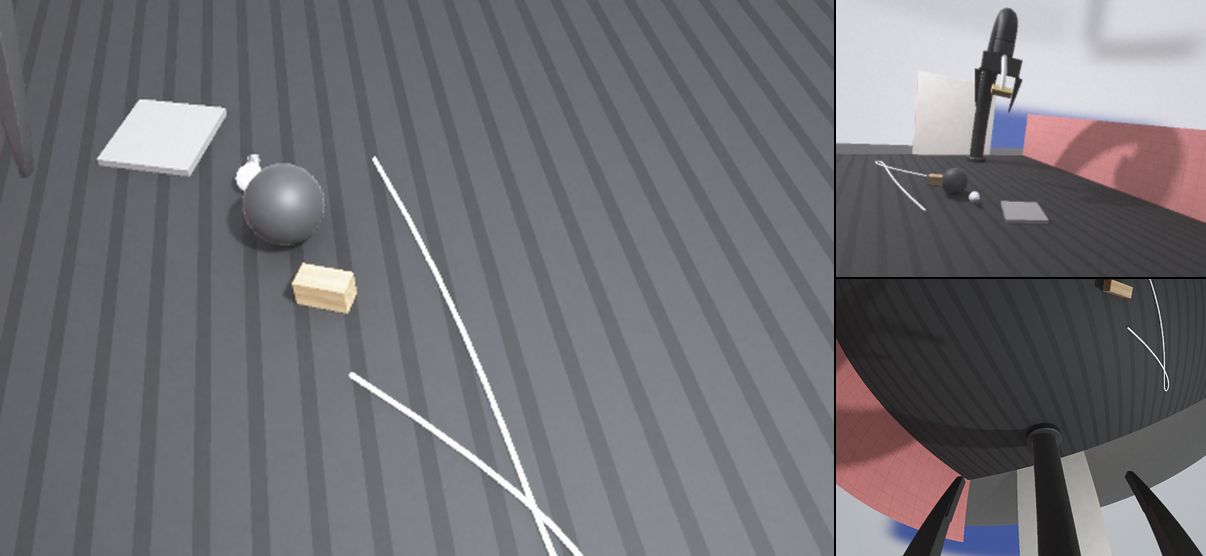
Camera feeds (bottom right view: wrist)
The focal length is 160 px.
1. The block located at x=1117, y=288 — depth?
15.7 centimetres
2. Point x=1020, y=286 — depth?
19.0 centimetres
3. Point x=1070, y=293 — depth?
19.4 centimetres
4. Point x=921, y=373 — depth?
28.5 centimetres
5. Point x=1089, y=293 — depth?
18.9 centimetres
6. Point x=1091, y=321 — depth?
22.2 centimetres
